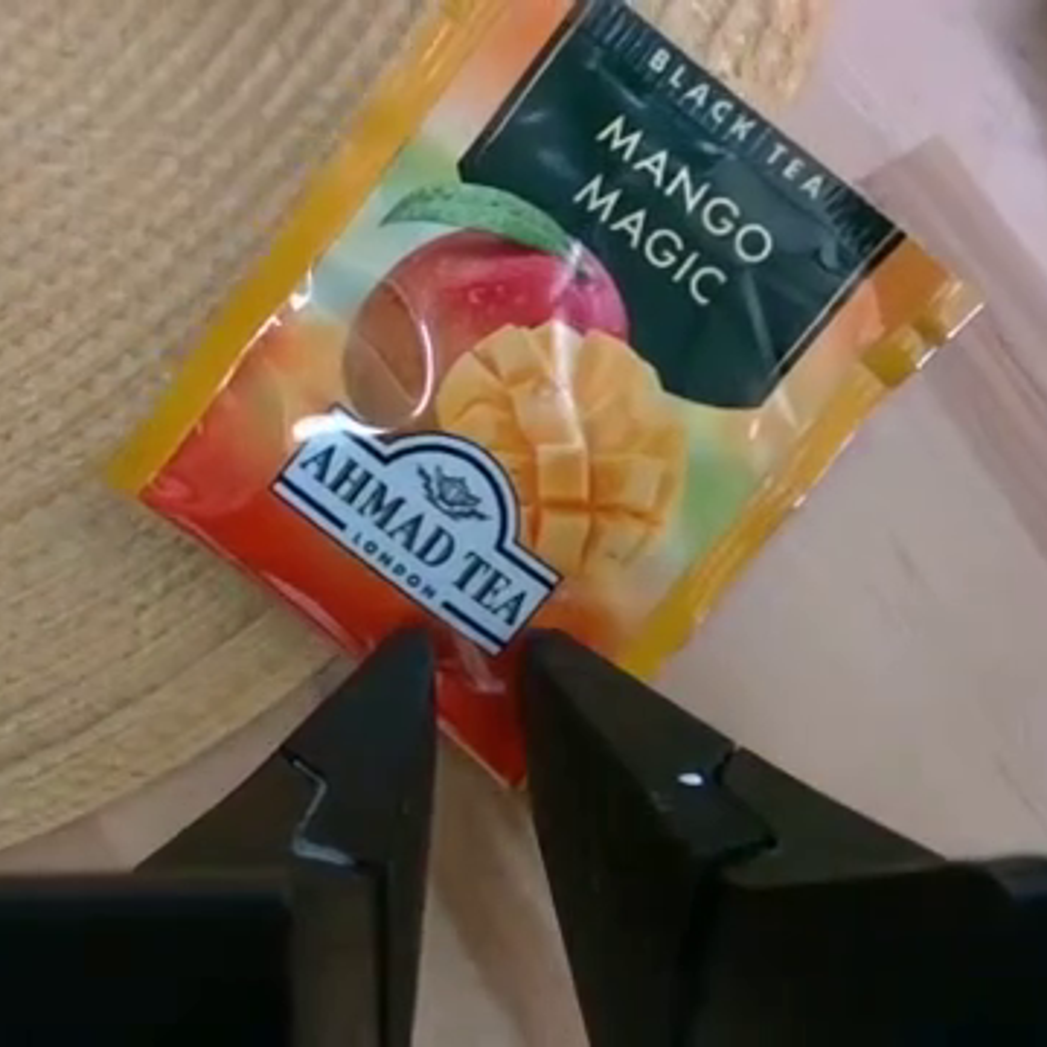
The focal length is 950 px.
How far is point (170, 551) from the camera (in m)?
0.117
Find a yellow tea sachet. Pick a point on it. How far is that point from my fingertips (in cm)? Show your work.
Where the fingertips would meet: pixel (493, 685), depth ≈ 10.9 cm
Yellow tea sachet: pixel (574, 324), depth ≈ 10.2 cm
Ahead = object depth - fingertip depth = 10.2 - 10.9 = -0.7 cm
Right of the fingertips ≈ 0.8 cm
Down from the fingertips ≈ -4.0 cm
Straight-line distance = sqrt(ahead^2 + right^2 + down^2) = sqrt((-0.7)^2 + 0.8^2 + (-4.0)^2) = 4.1 cm
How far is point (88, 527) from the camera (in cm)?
11.8
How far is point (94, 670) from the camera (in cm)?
11.6
